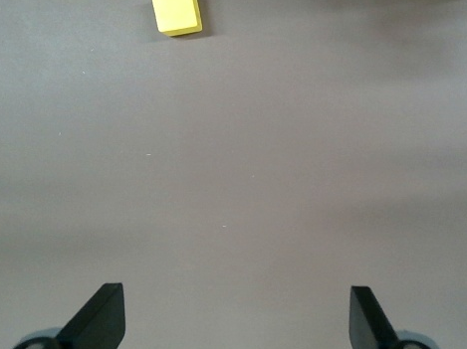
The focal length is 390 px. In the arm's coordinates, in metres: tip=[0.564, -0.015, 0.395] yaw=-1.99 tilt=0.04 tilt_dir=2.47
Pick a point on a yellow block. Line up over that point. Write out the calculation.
Yellow block: at (176, 7)
Spot straight below the gripper: (259, 153)
Gap right in the image ≈ -0.096 m
Gap up in the image ≈ 0.189 m
Image right, in the arm's axes = (cos(yaw), sin(yaw)) = (cos(-1.99), sin(-1.99)) = (-0.407, -0.913)
Image up, in the arm's axes = (-sin(yaw), cos(yaw)) = (0.913, -0.407)
Move = gap right × image right + gap up × image up = -0.096 × (-0.407, -0.913) + 0.189 × (0.913, -0.407) = (0.212, 0.011) m
Goal = tip + move = (0.564, -0.015) + (0.212, 0.011) = (0.776, -0.004) m
Distance to move = √(0.212² + 0.011²) = 0.212 m
Already lined up (within 0.02 m)? 0.212 ≥ 0.02, so no
